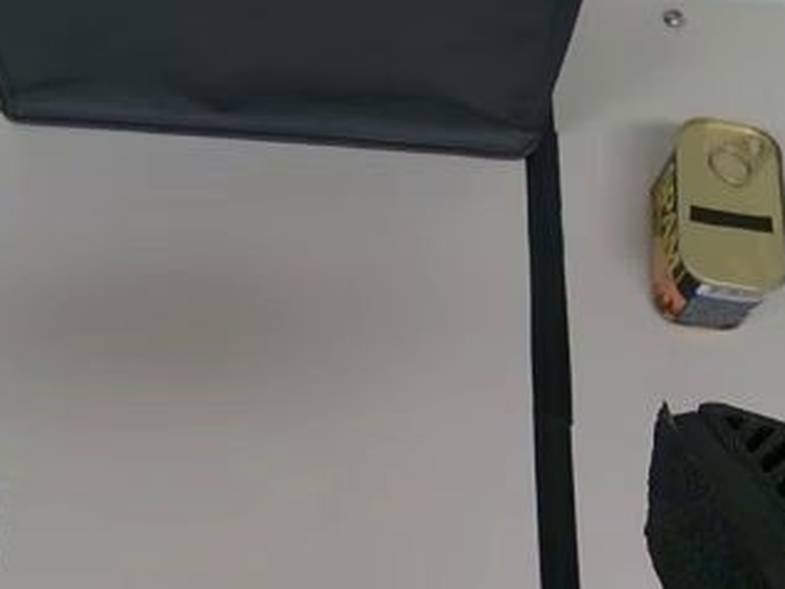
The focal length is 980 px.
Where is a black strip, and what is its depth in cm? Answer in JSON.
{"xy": [548, 280], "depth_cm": 51.0}
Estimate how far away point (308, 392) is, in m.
0.47
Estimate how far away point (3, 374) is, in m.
0.47
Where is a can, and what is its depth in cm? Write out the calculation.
Position in the image: (719, 211)
Edges: (721, 122), (721, 327)
Apparent size = 327 - 122 = 205 px
Physical size ~ 10.8 cm
Distance = focal length * physical size / apparent size = 980 * 10.8 / 205 = 51.6 cm
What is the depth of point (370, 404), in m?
0.47
